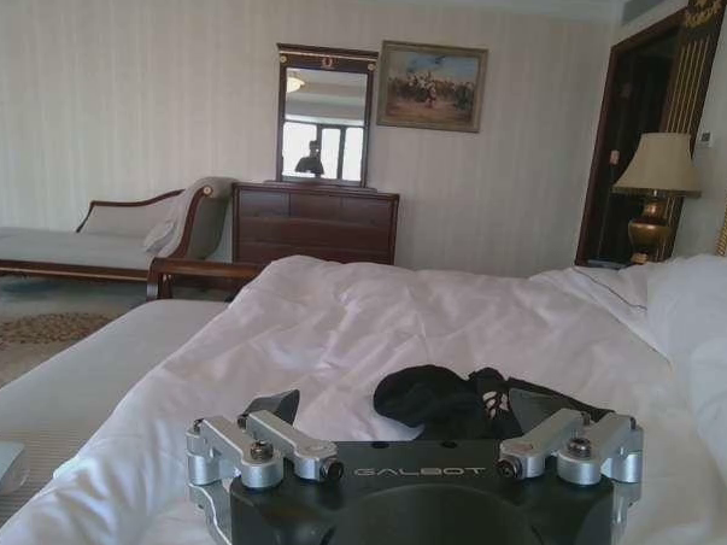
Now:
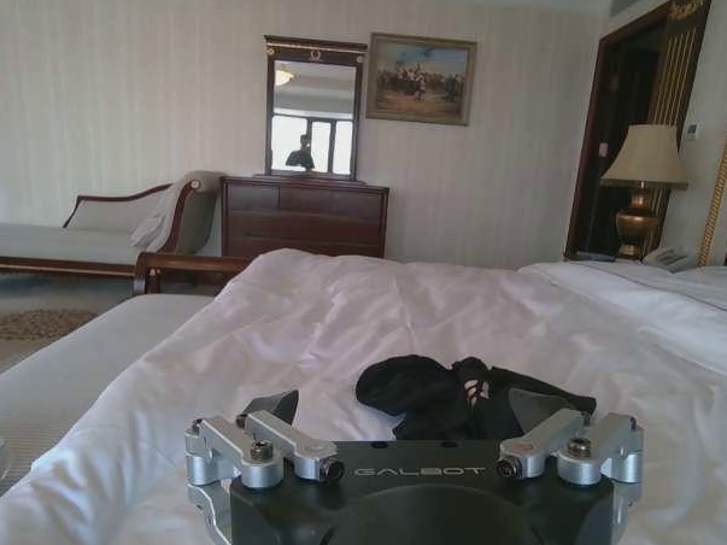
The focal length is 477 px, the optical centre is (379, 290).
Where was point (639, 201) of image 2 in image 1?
[652, 210]
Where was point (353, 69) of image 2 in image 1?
[365, 76]
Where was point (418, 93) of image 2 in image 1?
[429, 100]
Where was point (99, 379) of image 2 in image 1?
[114, 384]
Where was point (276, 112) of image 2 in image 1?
[287, 119]
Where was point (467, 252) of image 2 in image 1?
[476, 259]
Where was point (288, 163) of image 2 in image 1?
[298, 169]
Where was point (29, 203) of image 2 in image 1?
[43, 207]
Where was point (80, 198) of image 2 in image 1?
[93, 203]
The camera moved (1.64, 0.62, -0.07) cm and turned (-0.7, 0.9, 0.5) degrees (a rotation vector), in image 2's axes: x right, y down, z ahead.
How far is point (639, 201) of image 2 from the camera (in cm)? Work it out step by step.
Same point in image 1: (652, 210)
Lens distortion: small
Without the rotation = (652, 210) rotated by (0.7, -0.9, -0.5) degrees = (642, 202)
Shift in x = 642 - 639 = 3 px, too small to triangulate
Depth by eye ≈ 260.3 cm
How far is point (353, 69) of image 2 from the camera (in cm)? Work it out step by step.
Same point in image 1: (365, 76)
Lens distortion: small
Without the rotation = (365, 76) rotated by (0.7, -0.9, -0.5) degrees = (355, 69)
Shift in x = 355 - 353 = 2 px, too small to triangulate
Depth by eye ≈ 352.3 cm
